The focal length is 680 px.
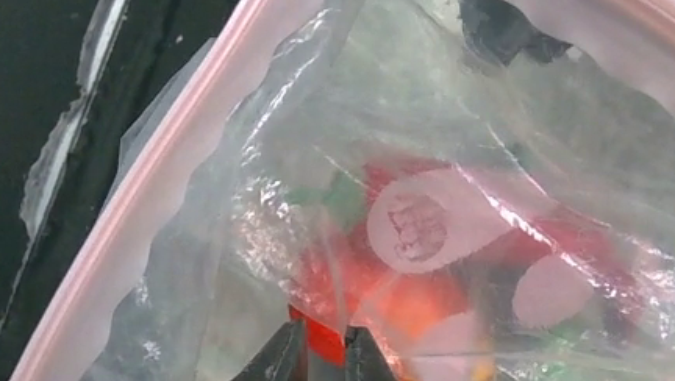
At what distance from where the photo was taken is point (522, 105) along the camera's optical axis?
0.313m

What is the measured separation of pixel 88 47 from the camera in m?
0.303

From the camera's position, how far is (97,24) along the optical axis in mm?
306

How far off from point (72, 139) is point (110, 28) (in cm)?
5.2

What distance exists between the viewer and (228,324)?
0.928ft

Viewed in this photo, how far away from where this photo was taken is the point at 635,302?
0.935ft

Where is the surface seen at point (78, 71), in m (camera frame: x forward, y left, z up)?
(0.301, 0.112, 0.051)

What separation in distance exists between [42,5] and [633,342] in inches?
11.60

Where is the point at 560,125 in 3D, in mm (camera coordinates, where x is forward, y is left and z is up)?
(308, -100, 29)

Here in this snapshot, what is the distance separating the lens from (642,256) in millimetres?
291

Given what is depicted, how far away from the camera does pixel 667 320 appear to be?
28.4 cm

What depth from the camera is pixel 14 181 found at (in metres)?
0.290

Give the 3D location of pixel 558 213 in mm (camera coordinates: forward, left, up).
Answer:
(296, -97, -10)

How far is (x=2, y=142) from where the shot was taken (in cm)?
29.3
